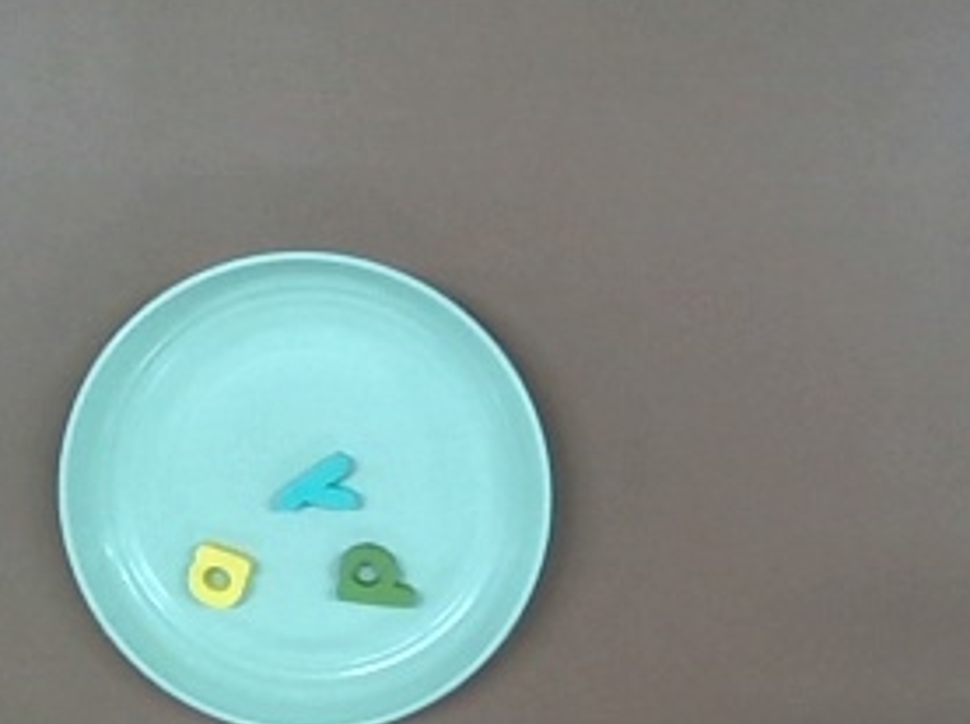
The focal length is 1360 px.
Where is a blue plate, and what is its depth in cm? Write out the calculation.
Pixel: (302, 480)
Endpoints: (61, 493), (548, 493)
Apparent size = 548 - 61 = 487 px
Physical size ≈ 19.7 cm
Depth = focal length * physical size / apparent size = 1360 * 19.7 / 487 = 55.0 cm
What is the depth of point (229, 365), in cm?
55.7
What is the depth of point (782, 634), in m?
0.586
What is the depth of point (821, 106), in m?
0.553
